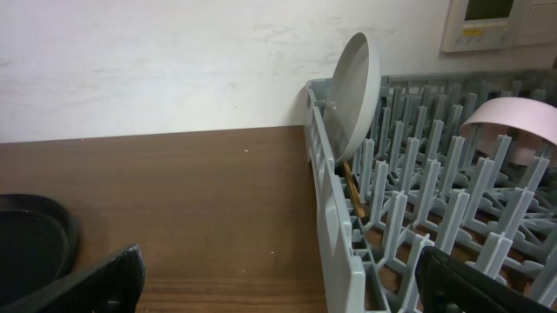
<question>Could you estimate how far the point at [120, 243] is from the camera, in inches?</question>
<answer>14 in</answer>
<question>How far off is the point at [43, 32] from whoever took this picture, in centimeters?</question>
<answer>55 cm</answer>
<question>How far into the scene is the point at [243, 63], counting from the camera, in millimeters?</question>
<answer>582 mm</answer>
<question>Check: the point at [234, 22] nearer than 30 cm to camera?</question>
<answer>nope</answer>
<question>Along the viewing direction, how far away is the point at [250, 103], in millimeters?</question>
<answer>620 mm</answer>
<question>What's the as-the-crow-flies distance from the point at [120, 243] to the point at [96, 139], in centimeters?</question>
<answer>39 cm</answer>
